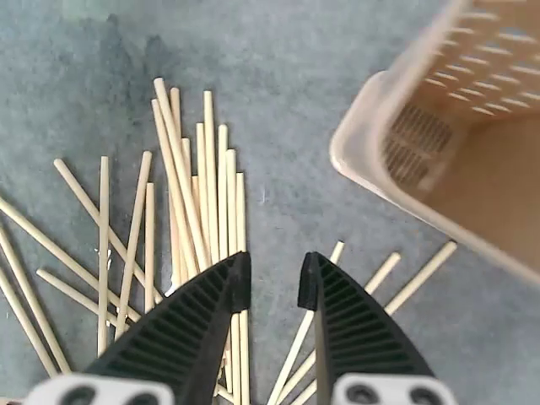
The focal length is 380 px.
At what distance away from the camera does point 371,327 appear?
95 mm

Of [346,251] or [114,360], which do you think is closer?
[114,360]

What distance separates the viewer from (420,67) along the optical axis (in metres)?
0.09

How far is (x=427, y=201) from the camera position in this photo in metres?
0.24

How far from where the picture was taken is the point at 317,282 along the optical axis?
0.381 feet

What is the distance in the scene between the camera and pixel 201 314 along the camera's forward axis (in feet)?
0.33

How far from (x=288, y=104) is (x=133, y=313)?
185 millimetres

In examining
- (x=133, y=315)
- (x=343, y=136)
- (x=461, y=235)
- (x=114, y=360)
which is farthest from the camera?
(x=133, y=315)

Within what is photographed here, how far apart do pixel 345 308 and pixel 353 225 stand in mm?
162

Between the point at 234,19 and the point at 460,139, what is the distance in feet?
0.54

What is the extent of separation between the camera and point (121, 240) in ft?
0.89

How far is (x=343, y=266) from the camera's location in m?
0.27

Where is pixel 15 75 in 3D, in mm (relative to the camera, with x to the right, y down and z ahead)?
(-181, -88, 261)

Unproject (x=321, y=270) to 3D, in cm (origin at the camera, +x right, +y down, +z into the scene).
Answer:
(1.4, 2.2, 12.1)

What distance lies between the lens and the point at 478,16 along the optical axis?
133 millimetres

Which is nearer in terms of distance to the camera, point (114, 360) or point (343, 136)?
point (114, 360)

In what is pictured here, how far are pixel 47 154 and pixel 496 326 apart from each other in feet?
1.09

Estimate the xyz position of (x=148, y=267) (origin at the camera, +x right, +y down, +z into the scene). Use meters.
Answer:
(-0.091, 0.045, 0.267)

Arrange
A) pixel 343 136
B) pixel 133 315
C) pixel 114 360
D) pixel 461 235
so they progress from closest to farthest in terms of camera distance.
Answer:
pixel 114 360
pixel 461 235
pixel 343 136
pixel 133 315

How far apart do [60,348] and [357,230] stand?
9.27 inches

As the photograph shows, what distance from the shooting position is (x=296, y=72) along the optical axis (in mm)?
250

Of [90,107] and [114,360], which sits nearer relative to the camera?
[114,360]

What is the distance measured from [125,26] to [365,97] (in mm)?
165
